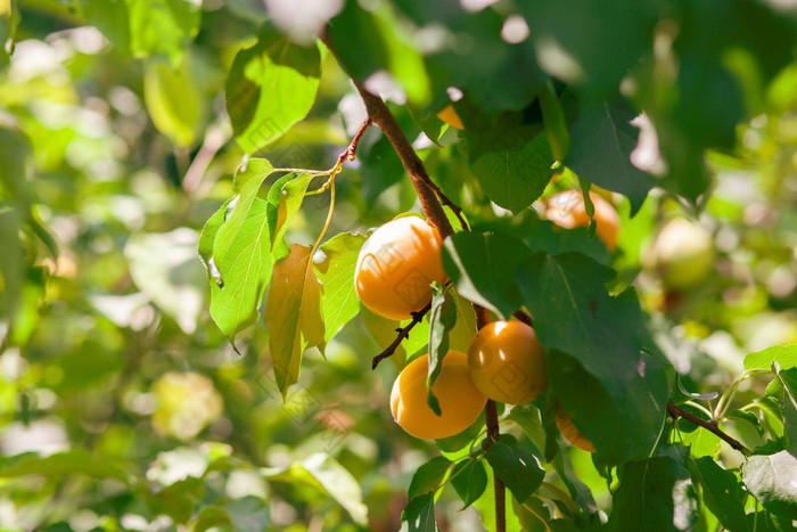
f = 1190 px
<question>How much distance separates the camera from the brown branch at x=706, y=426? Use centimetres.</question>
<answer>53.1 cm</answer>
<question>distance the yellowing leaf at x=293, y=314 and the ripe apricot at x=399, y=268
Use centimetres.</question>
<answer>7.1 cm</answer>
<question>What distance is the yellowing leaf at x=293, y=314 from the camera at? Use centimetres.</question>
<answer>54.8 cm</answer>
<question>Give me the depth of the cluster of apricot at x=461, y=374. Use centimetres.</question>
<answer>51.4 cm</answer>
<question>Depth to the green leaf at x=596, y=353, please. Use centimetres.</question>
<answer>44.9 cm</answer>
